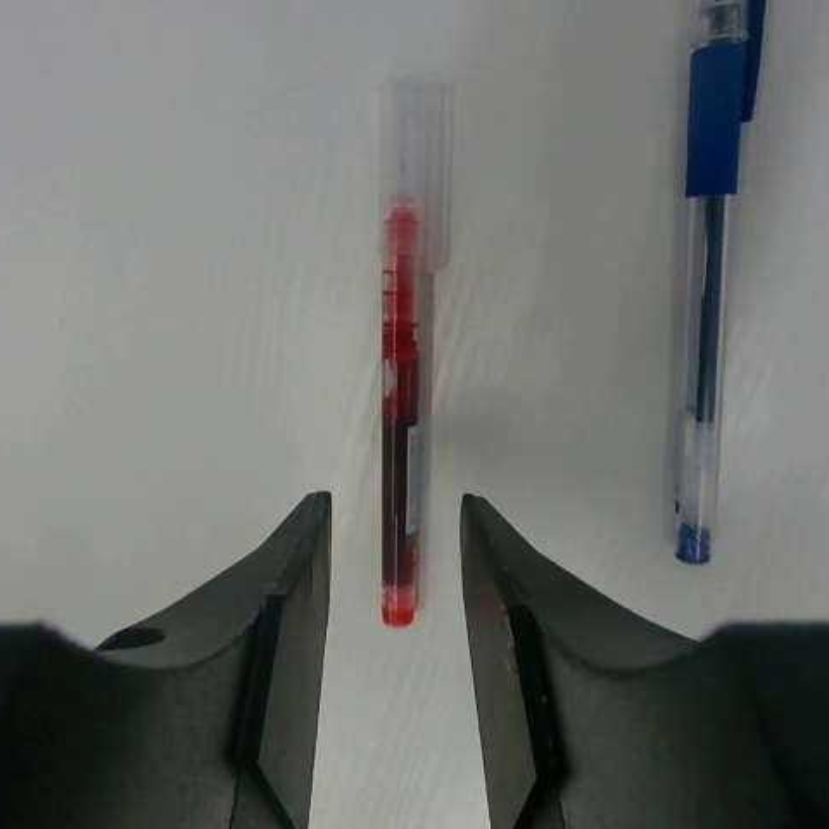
Q: How much approach distance remains between the fingertips and the red pen at pixel (418, 107) in cm? Digits only.
A: 8.1
Q: Tell me the sideways offset of the red pen at pixel (418, 107) relative to the end effector. (in cm)
A: right 0.6
